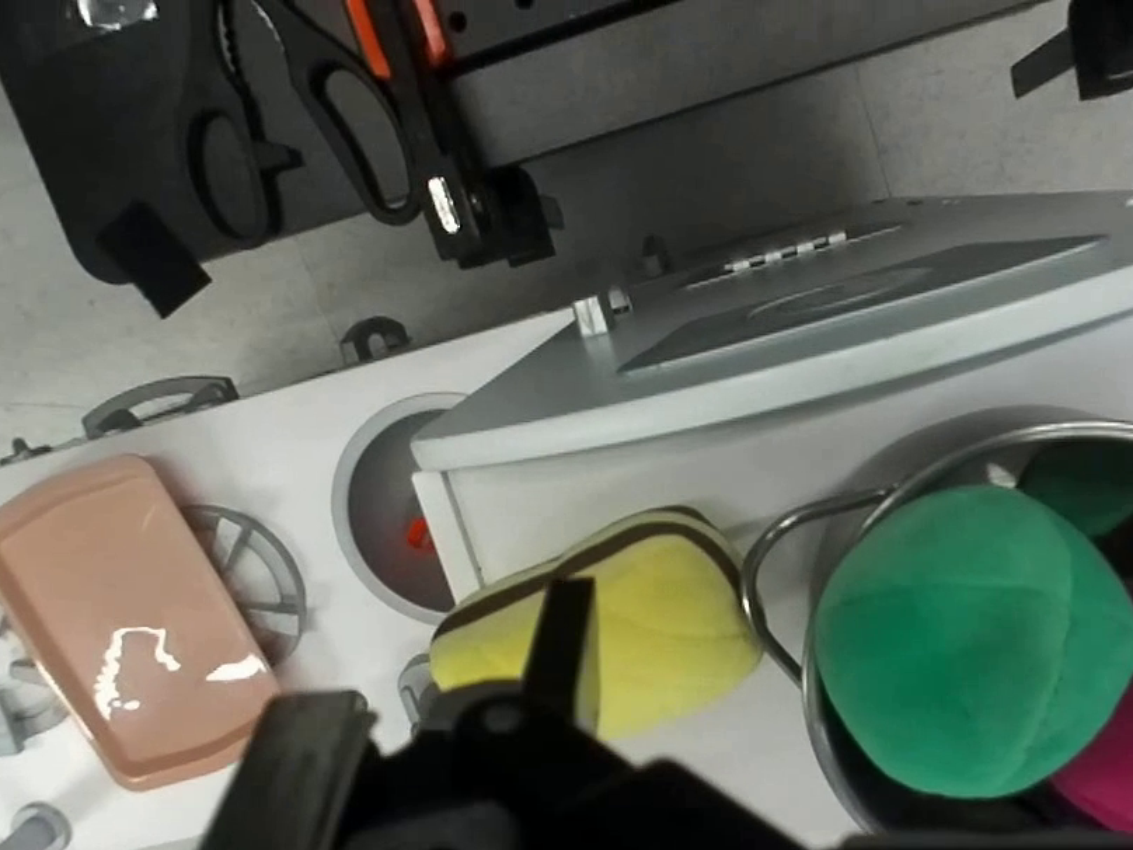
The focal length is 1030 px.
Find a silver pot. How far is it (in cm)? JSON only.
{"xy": [1125, 428], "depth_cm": 22.1}
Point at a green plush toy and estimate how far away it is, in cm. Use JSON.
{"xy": [976, 640], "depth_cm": 19.3}
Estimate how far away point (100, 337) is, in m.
1.123
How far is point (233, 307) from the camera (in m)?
1.102
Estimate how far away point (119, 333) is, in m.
1.120
